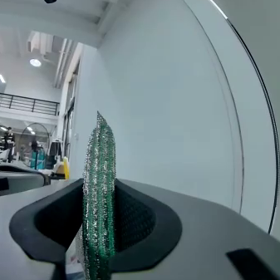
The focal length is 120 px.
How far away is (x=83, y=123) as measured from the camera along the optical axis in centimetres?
156.6

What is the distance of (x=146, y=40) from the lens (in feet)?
2.220

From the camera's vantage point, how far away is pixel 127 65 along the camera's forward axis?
835mm

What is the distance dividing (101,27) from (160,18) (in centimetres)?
90.8

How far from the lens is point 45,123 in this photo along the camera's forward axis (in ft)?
14.470

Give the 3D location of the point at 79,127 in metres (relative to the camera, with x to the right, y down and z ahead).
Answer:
(-0.885, -0.166, 1.710)

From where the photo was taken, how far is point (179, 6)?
469 mm

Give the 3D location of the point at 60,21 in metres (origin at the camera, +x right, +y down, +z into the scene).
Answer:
(-0.784, -1.296, 0.810)

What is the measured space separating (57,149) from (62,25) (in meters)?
3.897

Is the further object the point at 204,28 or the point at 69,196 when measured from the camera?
the point at 204,28

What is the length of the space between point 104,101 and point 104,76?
0.288m

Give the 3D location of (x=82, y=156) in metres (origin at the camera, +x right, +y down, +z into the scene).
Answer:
(-0.736, 0.238, 1.531)

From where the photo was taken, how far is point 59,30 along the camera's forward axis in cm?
85.9

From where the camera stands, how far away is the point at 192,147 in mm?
501

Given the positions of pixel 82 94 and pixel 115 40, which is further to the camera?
pixel 82 94

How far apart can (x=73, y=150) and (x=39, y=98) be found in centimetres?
436.3

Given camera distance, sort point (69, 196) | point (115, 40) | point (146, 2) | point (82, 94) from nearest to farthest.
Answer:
point (69, 196)
point (146, 2)
point (115, 40)
point (82, 94)

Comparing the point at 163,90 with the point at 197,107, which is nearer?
the point at 197,107

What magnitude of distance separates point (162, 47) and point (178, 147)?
0.529 m

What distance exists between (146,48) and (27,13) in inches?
54.73

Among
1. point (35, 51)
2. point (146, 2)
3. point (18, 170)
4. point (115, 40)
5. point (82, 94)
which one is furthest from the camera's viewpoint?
point (35, 51)

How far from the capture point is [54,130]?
4.755 metres

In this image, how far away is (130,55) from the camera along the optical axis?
2.648ft
